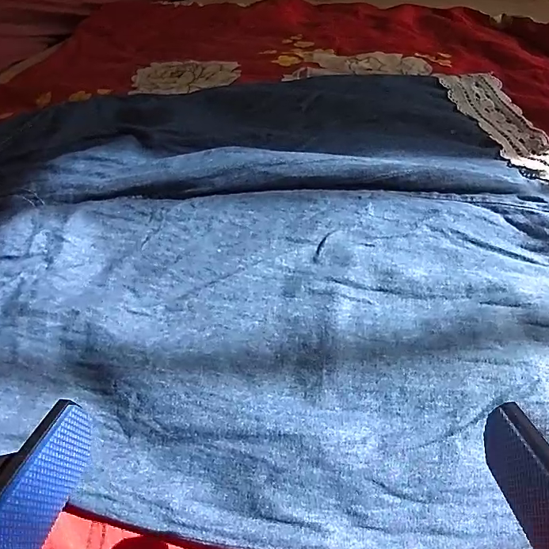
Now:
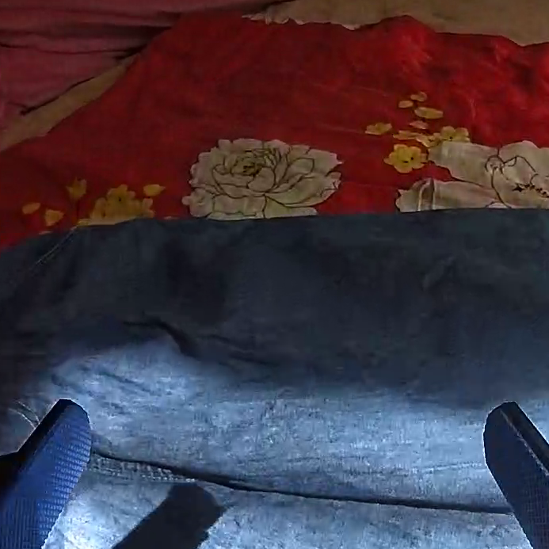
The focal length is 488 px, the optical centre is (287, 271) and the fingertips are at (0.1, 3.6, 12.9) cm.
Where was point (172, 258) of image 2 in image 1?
[126, 113]
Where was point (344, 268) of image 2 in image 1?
[243, 105]
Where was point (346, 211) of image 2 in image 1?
[246, 84]
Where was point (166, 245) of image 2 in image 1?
[121, 109]
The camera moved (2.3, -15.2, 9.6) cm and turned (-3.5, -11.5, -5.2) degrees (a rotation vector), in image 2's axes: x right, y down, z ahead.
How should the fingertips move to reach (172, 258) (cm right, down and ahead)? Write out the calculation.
In image 1: (126, 113)
Lens distortion: too large to triangulate
Depth by eye ≈ 27.5 cm
Right of the camera ≈ -6.7 cm
Down from the camera ≈ -0.8 cm
From the fingertips = (right, down, depth) − fingertips = (-6.7, -0.8, 27.5) − (0.1, 3.6, 12.9) = (-6.8, -4.4, 14.6) cm
If I closed now, would that point be between the fingertips? no
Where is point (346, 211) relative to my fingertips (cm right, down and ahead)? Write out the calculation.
In image 1: (246, 84)
Lens distortion: too large to triangulate
Depth by eye ≈ 30.8 cm
Right of the camera = (x − centre x) × depth / focal length = (346 − 287) × 30.8 / 488 = 3.7 cm
Down from the camera = (y − centre y) × depth / focal length = (211 − 271) × 30.8 / 488 = -3.8 cm
From the fingertips = (right, down, depth) − fingertips = (3.7, -3.8, 30.8) − (0.1, 3.6, 12.9) = (3.6, -7.4, 17.9) cm
If I closed now, would that point be between the fingertips? no
